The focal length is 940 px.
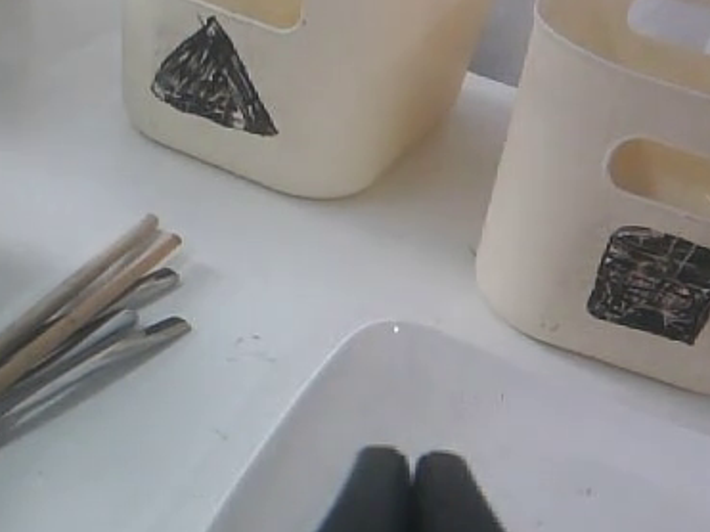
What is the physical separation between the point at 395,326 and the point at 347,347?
27 mm

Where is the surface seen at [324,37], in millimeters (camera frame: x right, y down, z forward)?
(-15, -111, 460)

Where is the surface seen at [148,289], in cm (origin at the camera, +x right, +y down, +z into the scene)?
(-9.1, 1.1, 42.5)

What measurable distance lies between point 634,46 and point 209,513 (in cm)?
43.1

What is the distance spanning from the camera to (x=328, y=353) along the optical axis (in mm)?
420

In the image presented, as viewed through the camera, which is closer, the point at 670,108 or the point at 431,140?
the point at 670,108

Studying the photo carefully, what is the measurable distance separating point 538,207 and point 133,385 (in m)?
0.19

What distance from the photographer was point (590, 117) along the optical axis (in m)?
0.38

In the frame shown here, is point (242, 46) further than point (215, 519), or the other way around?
point (242, 46)

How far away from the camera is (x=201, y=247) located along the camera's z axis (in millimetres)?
473

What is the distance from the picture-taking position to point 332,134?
502mm

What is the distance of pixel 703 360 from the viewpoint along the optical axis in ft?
1.42

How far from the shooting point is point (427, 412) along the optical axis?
15.61 inches

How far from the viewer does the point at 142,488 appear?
34.0cm

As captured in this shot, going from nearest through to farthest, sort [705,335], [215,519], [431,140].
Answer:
[215,519], [705,335], [431,140]

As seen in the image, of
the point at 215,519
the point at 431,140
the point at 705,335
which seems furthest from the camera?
the point at 431,140

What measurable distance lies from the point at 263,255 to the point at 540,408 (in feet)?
0.53

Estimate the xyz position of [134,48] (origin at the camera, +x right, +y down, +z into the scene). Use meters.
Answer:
(-0.116, -0.115, 0.511)

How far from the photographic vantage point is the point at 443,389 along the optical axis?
40.7 cm

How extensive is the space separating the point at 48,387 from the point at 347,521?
298 mm

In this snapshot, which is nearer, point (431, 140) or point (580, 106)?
point (580, 106)

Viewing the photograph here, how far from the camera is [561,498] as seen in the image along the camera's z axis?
1.211 ft

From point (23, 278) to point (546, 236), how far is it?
0.23m
